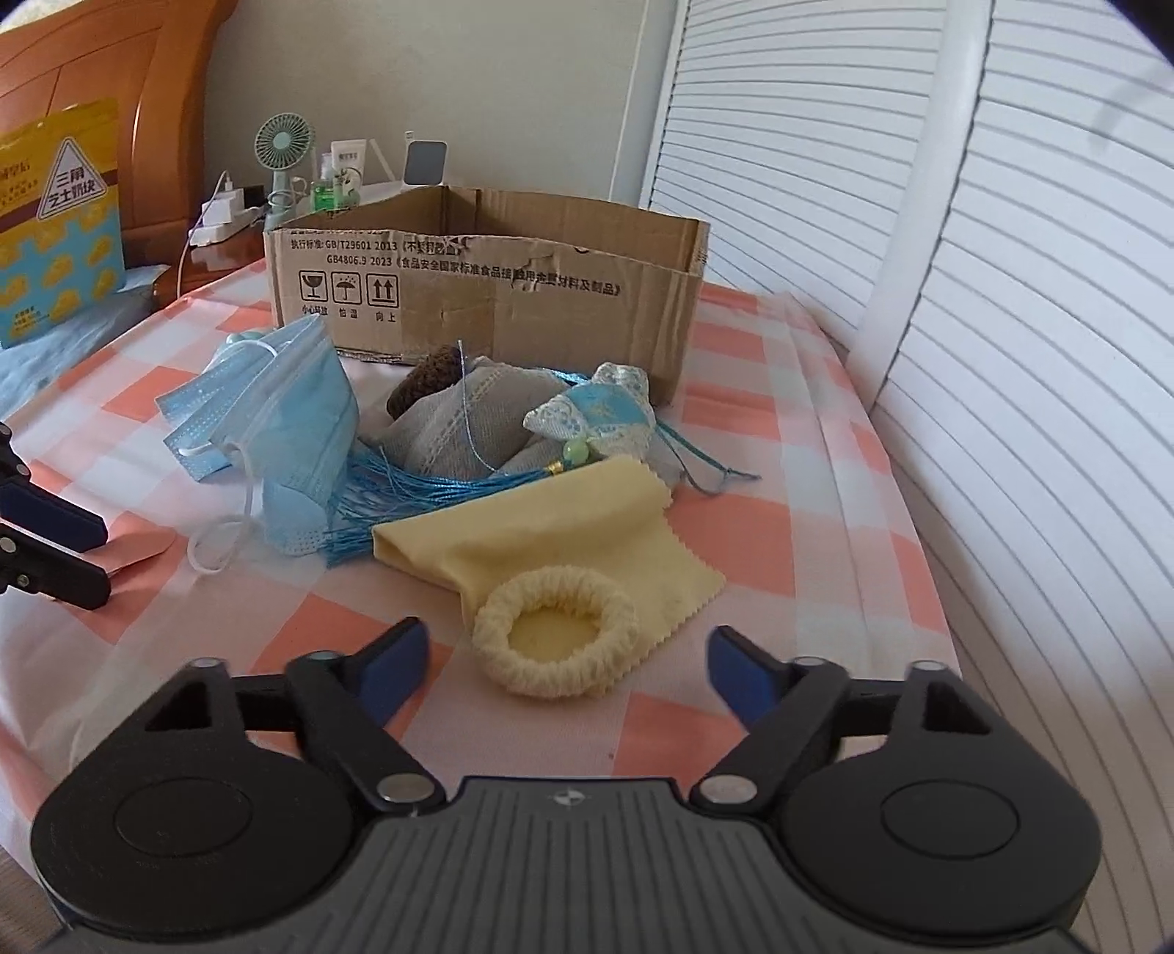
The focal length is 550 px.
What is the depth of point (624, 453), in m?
0.206
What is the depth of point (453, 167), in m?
0.908
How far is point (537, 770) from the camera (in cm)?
13.4
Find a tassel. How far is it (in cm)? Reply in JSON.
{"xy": [601, 419], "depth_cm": 21.5}
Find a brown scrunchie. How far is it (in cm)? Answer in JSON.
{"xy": [425, 377], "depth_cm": 23.3}
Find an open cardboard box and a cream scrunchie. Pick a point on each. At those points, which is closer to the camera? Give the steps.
Open cardboard box: at (513, 286), depth ~ 25.8 cm
Cream scrunchie: at (553, 635), depth ~ 15.9 cm
Depths: 15.9 < 25.8
Answer: cream scrunchie
